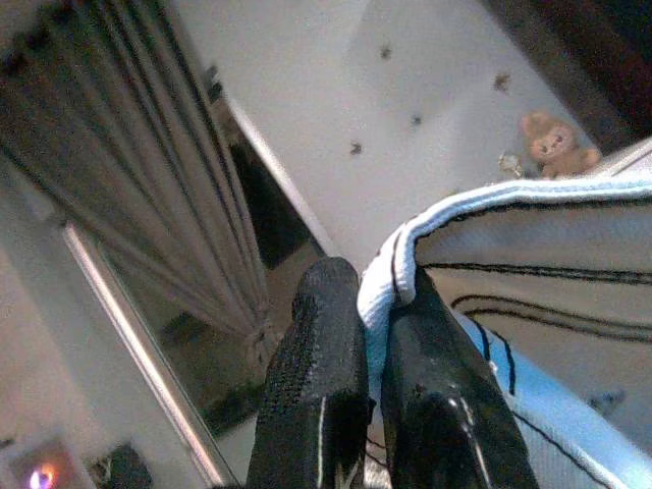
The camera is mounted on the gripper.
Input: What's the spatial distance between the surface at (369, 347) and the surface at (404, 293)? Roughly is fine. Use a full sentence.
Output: distance from the surface at (369, 347) to the surface at (404, 293) is roughly 1 centimeter
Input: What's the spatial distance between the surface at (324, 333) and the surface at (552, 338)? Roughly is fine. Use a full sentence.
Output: distance from the surface at (324, 333) to the surface at (552, 338) is roughly 8 centimeters
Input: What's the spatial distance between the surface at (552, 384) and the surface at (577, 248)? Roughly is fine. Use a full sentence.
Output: distance from the surface at (552, 384) to the surface at (577, 248) is roughly 3 centimeters
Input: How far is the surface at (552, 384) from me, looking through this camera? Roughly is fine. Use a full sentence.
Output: The distance from the camera to the surface at (552, 384) is 10 centimeters.
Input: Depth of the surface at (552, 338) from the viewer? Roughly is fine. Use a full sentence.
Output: From where the picture was taken, the surface at (552, 338) is about 11 centimeters away.
